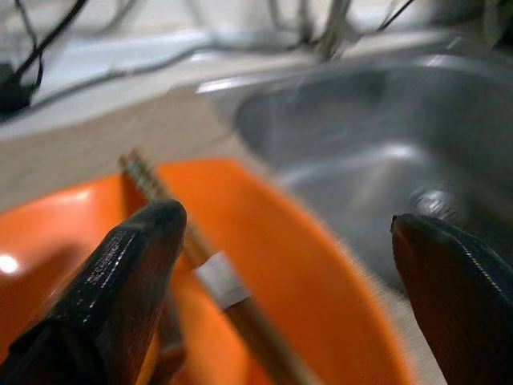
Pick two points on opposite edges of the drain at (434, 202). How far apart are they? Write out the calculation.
Physical span ~ 9.1 cm
Opposite edges: (411, 196), (465, 212)
Apparent span = sqrt((465 - 411)**2 + (212 - 196)**2) = 56 px
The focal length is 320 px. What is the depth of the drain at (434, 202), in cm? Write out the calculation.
Depth = focal length * physical span / apparent span = 320 * 9.1 / 56 = 52.0 cm
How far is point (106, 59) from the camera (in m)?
0.386
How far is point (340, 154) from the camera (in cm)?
55.2
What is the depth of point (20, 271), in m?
0.161
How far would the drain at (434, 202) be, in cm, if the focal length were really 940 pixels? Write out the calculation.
Depth = focal length * physical span / apparent span = 940 * 9.1 / 56 = 152.8 cm
